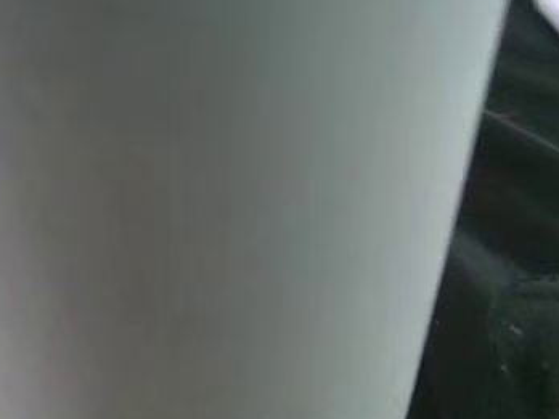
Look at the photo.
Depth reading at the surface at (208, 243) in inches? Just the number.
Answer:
1.8
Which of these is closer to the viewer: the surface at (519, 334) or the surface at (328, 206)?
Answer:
surface at (328, 206)
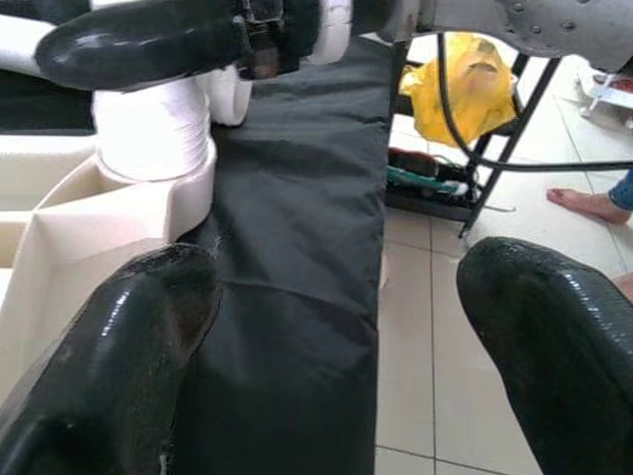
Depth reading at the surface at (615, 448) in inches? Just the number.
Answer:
2.4
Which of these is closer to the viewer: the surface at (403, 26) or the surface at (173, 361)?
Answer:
surface at (173, 361)
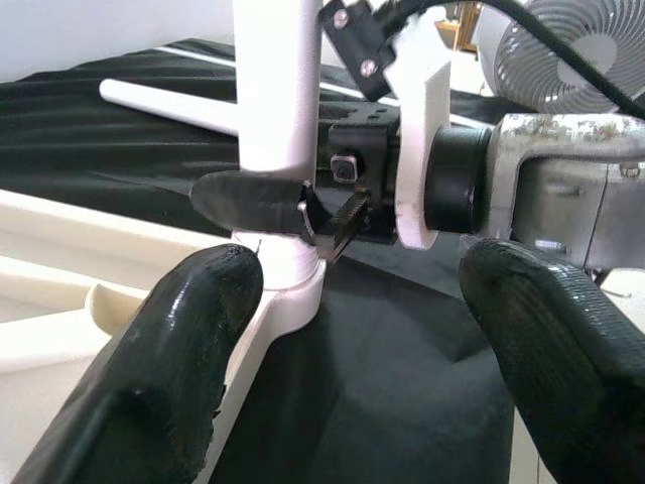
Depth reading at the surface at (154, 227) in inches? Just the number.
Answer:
11.0
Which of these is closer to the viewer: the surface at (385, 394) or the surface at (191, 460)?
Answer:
surface at (191, 460)
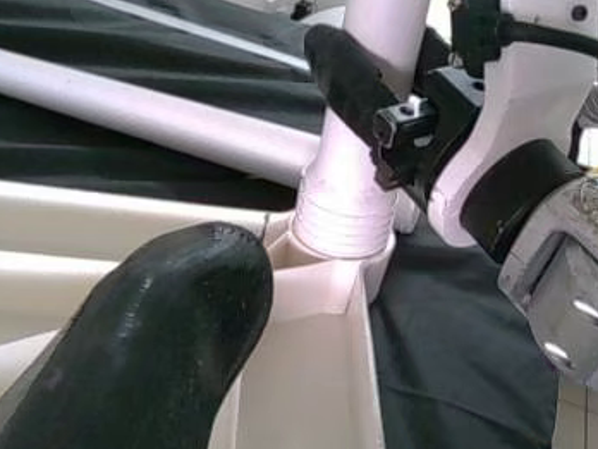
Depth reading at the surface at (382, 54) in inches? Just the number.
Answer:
12.6
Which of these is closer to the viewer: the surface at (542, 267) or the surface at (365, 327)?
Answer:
surface at (542, 267)
